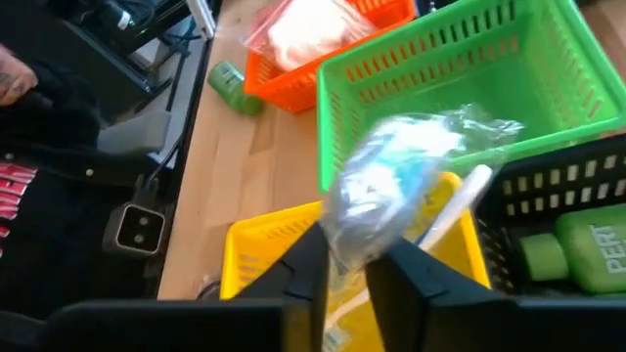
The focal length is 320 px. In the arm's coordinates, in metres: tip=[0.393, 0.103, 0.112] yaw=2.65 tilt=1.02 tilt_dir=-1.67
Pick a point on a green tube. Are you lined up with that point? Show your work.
Green tube: pixel (225, 78)
Where the gripper would land if it went straight down: (434, 288)
Error right in the picture ~ -0.182 m
Error up in the picture ~ 0.245 m
Picture right, in the arm's axes = (cos(yaw), sin(yaw)) = (cos(2.65), sin(2.65)) = (-0.882, 0.472)
Picture up, in the arm's axes = (-sin(yaw), cos(yaw)) = (-0.472, -0.882)
Move = error right * picture right + error up * picture up = -0.182 * (-0.882, 0.472) + 0.245 * (-0.472, -0.882) = (0.045, -0.302) m
Target = tip + move = (0.393, 0.103) + (0.045, -0.302) = (0.438, -0.199) m
Distance to move = sqrt(0.045**2 + (-0.302)**2) = 0.305 m
Lined up (within 0.02 m)? 0.305 >= 0.02, so no
